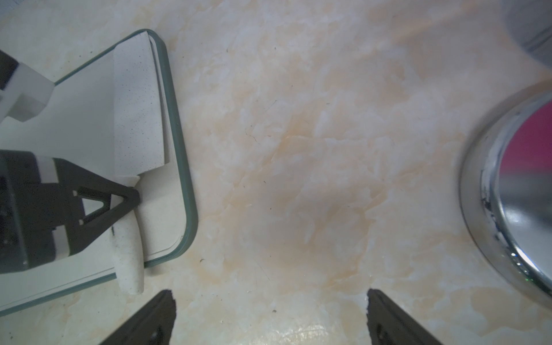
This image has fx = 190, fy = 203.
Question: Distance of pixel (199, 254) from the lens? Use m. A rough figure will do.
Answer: 0.19

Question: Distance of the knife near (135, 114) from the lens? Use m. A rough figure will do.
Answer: 0.23

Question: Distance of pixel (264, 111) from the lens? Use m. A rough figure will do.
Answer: 0.20

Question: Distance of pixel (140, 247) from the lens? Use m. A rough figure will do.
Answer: 0.20

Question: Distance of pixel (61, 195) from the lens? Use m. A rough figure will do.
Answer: 0.14

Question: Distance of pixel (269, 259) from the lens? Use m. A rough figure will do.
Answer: 0.18

